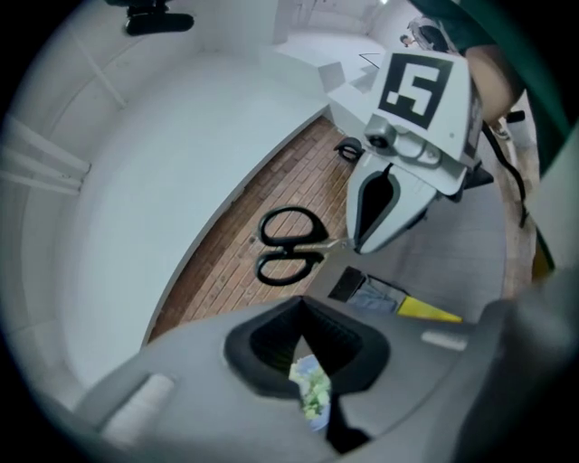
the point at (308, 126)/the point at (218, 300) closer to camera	The point at (218, 300)
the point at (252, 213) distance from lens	31.5 inches
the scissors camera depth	4.1 inches
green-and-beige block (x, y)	Not found
